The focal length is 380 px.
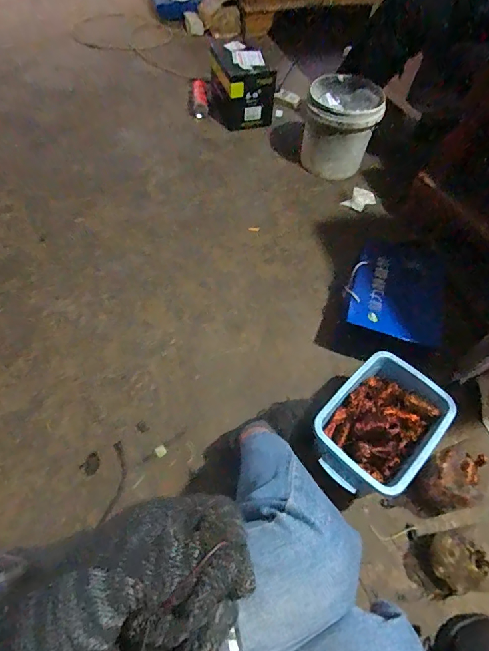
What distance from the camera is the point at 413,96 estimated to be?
133.6 cm

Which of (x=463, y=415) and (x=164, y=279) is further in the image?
(x=164, y=279)

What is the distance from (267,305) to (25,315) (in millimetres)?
651

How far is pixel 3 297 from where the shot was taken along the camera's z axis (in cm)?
104.5

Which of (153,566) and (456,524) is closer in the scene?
(153,566)

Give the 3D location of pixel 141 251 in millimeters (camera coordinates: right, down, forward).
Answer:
(-320, -229, 1192)

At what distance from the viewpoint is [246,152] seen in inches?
58.39

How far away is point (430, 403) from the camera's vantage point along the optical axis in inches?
31.15

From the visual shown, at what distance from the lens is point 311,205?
1344mm

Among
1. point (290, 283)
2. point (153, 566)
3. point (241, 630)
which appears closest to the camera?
point (153, 566)

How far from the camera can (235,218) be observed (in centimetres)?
129.1

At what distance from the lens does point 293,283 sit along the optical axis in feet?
3.674

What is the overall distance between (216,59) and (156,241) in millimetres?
921

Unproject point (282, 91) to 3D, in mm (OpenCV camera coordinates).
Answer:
(164, -1019, 1667)

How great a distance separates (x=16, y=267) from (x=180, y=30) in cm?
166.3

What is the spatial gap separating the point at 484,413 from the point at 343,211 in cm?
76.7

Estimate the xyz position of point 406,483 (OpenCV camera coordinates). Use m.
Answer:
(0.285, 0.278, 0.674)

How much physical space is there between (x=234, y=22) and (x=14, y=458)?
2.280 metres

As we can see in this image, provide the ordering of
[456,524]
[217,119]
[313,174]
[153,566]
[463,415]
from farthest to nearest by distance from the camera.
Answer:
[217,119] > [313,174] > [463,415] > [456,524] > [153,566]

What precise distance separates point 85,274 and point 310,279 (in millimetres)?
651

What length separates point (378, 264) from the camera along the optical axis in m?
0.997

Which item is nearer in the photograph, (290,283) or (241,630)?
(241,630)

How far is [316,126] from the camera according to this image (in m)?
1.273
